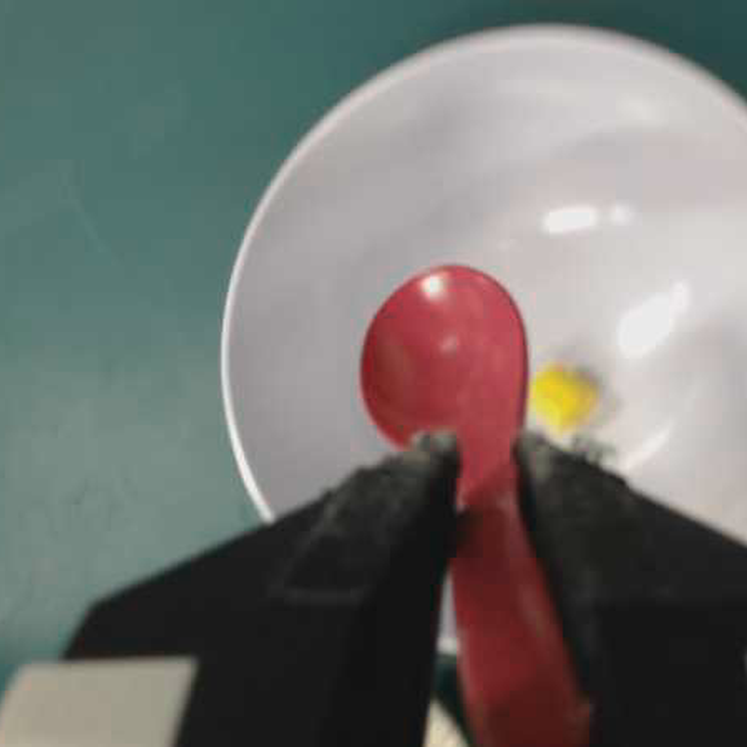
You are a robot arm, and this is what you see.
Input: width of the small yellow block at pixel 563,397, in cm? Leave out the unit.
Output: 1.8
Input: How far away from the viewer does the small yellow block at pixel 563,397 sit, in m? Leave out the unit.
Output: 0.289
